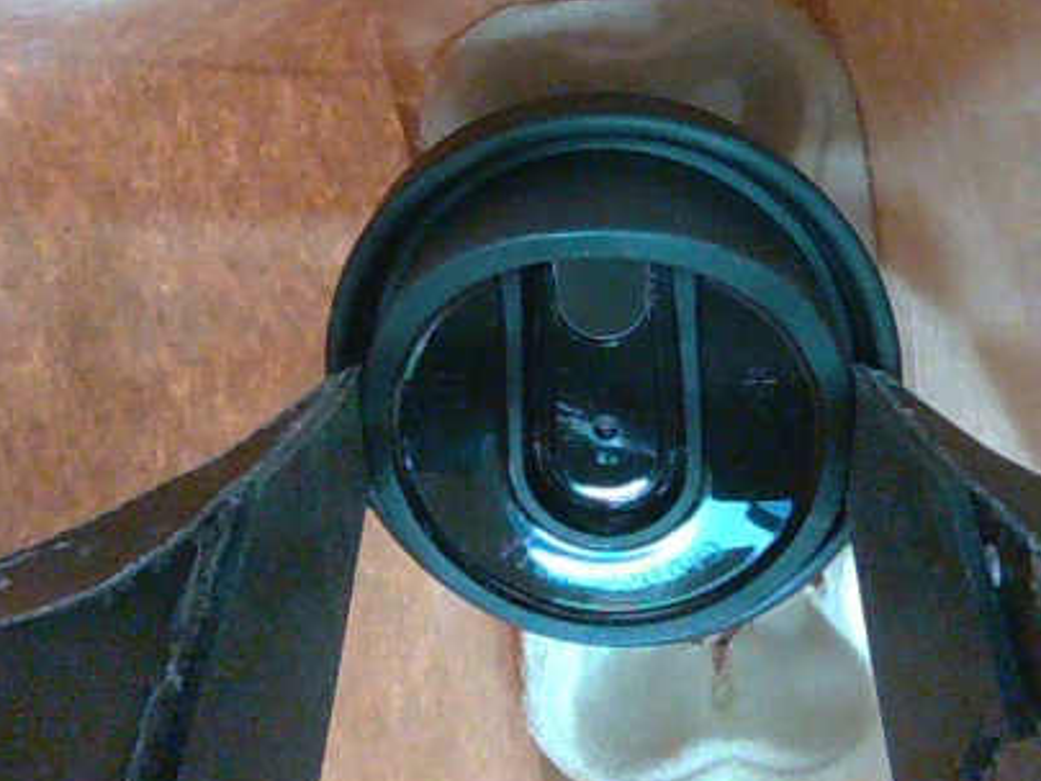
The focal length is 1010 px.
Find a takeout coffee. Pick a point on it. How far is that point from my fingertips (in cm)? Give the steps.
Where the fingertips would meet: at (612, 394), depth ≈ 14.9 cm
Takeout coffee: at (605, 381), depth ≈ 15.2 cm
Ahead = object depth - fingertip depth = 15.2 - 14.9 = 0.3 cm
Right of the fingertips ≈ -0.1 cm
Down from the fingertips ≈ -0.2 cm
Straight-line distance = √(ahead² + right² + down²) = √(0.3² + (-0.1)² + (-0.2)²) = 0.4 cm
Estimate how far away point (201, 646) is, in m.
0.080
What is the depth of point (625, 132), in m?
0.143
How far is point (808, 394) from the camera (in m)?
0.143
